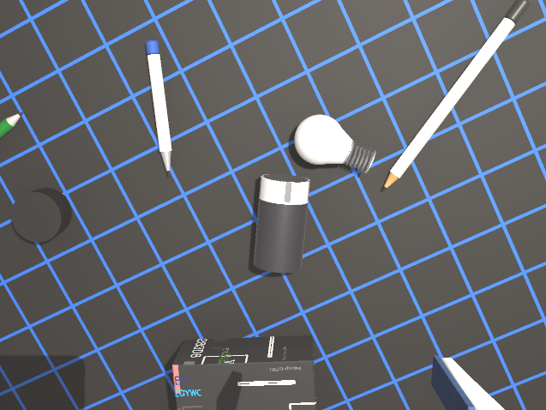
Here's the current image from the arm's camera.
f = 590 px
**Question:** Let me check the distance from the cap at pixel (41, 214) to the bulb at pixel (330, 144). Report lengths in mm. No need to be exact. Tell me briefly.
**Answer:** 202 mm or so.

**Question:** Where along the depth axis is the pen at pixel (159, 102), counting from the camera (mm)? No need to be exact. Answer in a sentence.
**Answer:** Its depth is about 394 mm.

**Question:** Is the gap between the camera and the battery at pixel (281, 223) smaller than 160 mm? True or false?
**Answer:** false

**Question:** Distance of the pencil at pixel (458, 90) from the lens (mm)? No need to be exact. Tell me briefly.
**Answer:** Around 384 mm.

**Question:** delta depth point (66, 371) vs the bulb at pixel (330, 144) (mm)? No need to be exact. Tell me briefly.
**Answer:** Estimated 73 mm.

